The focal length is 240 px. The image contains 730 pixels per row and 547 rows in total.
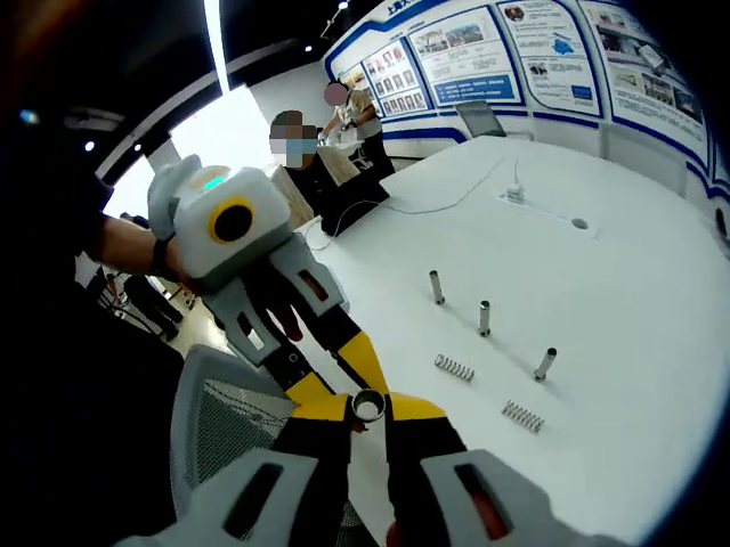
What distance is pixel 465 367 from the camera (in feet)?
0.86

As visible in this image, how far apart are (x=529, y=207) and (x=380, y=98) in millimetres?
3529

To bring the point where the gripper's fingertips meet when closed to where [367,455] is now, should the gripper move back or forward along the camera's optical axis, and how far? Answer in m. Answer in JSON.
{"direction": "forward", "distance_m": 0.096}

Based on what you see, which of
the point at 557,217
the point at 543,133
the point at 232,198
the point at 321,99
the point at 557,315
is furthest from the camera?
the point at 321,99

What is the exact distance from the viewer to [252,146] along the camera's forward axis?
10.884 ft

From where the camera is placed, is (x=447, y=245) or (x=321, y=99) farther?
(x=321, y=99)

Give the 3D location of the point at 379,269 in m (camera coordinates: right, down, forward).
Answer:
(0.018, -0.025, 0.460)

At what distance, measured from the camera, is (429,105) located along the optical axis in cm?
226.6

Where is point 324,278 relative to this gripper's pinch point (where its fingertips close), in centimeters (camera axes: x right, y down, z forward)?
(-3.3, -6.4, 2.4)

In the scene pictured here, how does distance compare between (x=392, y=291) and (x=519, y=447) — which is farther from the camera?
(x=392, y=291)

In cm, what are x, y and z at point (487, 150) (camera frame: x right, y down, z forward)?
(46.7, -52.3, 76.6)

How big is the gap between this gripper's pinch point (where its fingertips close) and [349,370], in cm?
2.0

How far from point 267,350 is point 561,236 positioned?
487 mm

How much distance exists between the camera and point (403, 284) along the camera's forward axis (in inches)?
16.06

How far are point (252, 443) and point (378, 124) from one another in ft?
8.18

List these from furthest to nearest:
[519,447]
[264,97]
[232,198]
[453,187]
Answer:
[264,97] → [453,187] → [519,447] → [232,198]

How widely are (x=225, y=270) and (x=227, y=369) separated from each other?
0.22 m

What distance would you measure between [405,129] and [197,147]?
11.240 ft

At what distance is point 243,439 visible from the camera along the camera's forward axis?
21.5cm

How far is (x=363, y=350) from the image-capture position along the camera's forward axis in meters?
0.13

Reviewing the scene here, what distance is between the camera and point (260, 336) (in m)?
0.13

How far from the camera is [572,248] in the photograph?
0.31 meters

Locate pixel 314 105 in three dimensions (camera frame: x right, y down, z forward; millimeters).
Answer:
(-1022, -3268, 3458)

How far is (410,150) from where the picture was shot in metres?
3.20

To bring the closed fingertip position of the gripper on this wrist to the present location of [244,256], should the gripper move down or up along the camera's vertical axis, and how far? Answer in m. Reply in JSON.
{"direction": "up", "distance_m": 0.077}

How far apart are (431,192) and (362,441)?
622 millimetres

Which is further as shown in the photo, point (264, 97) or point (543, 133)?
point (264, 97)
